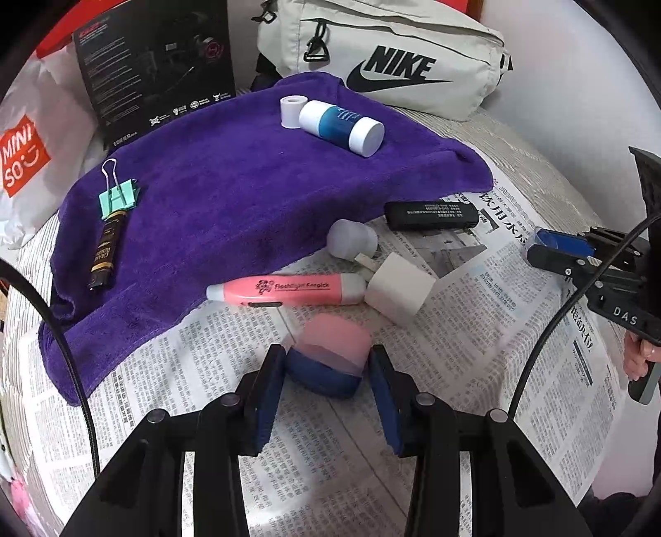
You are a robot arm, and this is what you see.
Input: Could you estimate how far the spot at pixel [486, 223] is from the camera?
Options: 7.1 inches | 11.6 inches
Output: 7.1 inches
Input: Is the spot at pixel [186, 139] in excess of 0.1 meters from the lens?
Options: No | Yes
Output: Yes
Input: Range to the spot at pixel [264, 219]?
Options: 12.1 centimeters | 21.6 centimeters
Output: 12.1 centimeters
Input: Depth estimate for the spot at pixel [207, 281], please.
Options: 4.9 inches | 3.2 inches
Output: 4.9 inches
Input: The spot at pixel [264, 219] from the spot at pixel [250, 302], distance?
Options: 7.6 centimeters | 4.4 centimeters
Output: 4.4 centimeters
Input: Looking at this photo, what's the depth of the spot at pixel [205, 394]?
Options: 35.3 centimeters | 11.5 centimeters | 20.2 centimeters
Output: 11.5 centimeters
